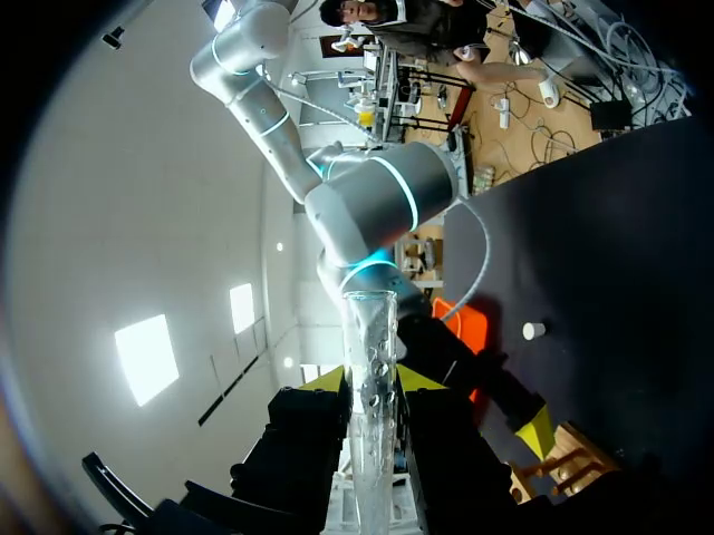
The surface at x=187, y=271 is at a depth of 1.79 meters.
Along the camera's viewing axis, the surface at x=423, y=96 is 2.95 meters out.
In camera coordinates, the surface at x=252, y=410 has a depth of 2.79 meters.
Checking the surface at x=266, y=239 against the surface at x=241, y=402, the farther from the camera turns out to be the surface at x=266, y=239.
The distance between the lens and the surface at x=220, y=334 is 2.33 meters.
